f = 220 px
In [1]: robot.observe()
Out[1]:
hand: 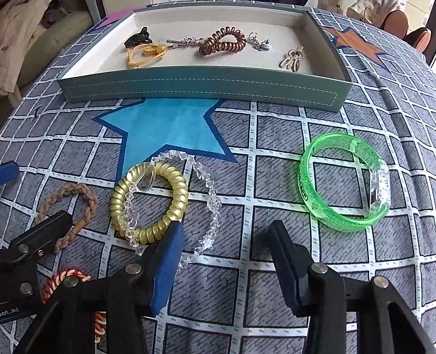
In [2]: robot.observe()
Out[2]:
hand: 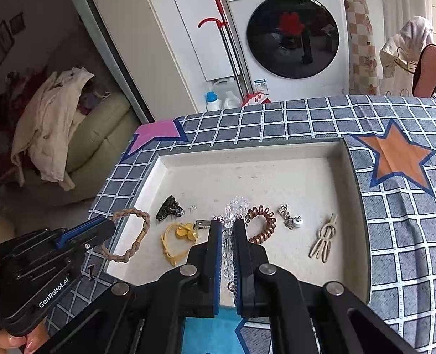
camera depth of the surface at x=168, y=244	26.9 centimetres
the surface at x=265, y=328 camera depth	17.1 centimetres
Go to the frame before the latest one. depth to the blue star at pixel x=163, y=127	17.0 centimetres
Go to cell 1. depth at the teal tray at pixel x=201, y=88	17.5 centimetres
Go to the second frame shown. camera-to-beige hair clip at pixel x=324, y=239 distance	20.6 centimetres
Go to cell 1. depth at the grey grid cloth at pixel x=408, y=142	15.3 centimetres
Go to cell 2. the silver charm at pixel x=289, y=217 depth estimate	23.8 centimetres
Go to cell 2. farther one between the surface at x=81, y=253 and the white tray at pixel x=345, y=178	the white tray at pixel x=345, y=178
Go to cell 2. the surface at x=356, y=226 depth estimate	19.3 centimetres
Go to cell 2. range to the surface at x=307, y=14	79.4 centimetres
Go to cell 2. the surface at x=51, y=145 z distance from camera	83.6 centimetres
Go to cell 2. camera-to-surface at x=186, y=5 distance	89.2 centimetres
